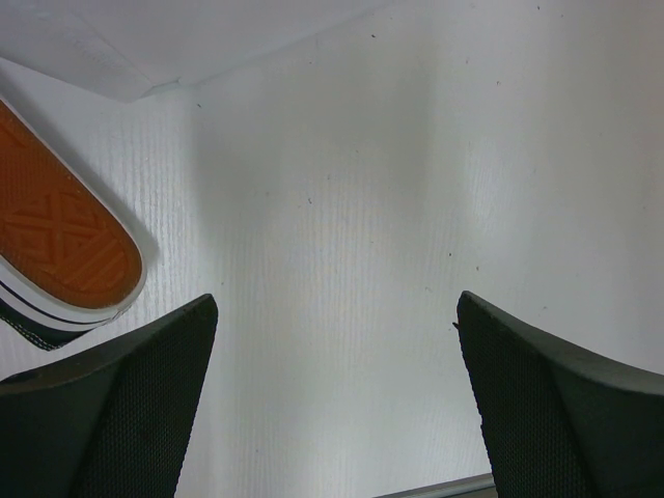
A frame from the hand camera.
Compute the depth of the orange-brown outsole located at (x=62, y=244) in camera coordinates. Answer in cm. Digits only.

19.3

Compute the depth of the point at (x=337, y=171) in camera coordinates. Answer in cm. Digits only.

27.0

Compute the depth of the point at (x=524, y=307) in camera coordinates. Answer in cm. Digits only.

34.4

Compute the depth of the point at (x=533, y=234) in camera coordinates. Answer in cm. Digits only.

32.7

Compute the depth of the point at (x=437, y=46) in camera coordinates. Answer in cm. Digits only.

26.7

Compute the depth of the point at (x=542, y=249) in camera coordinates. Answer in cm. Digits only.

33.3

